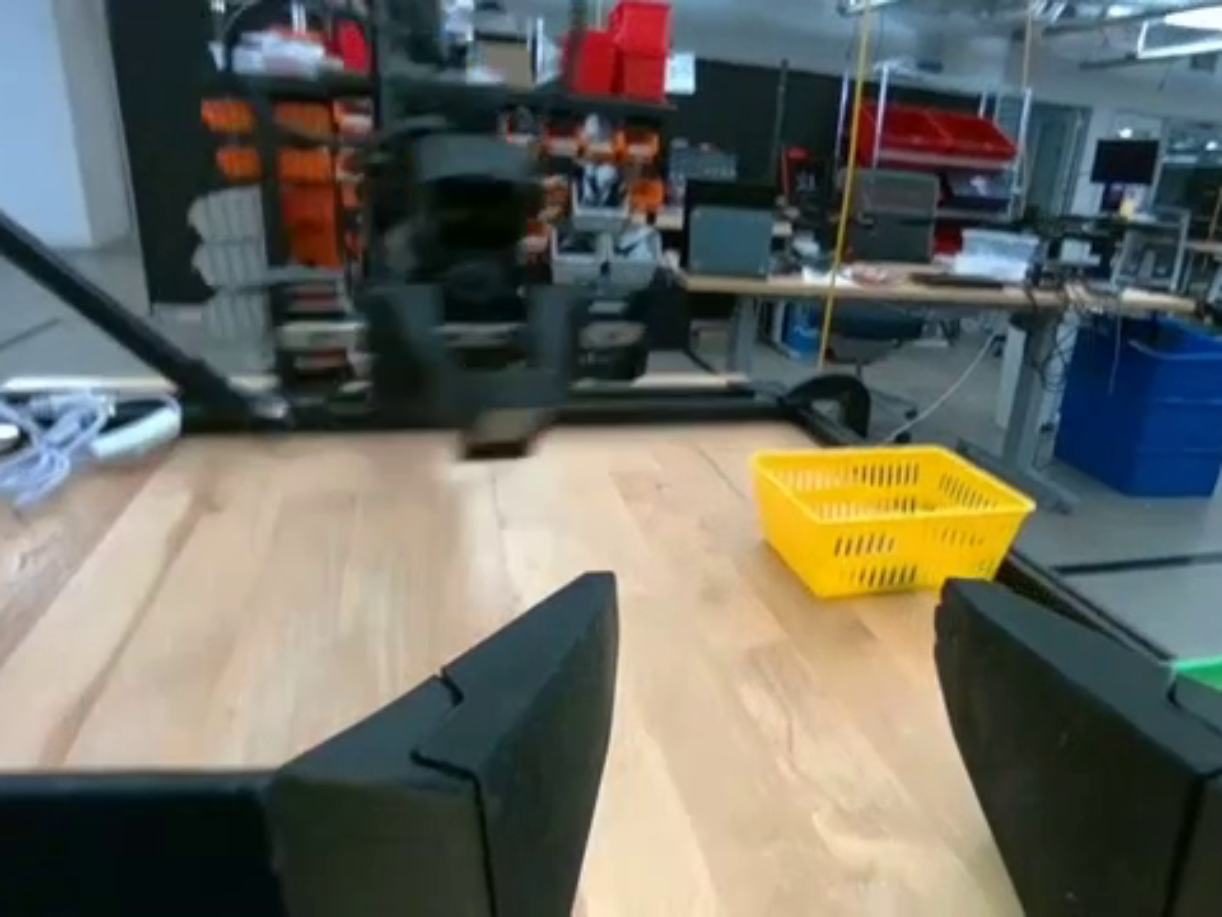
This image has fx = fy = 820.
> What distance separates the yellow basket from the camera?
~469 millimetres
> How broad is the yellow basket?
~162 millimetres
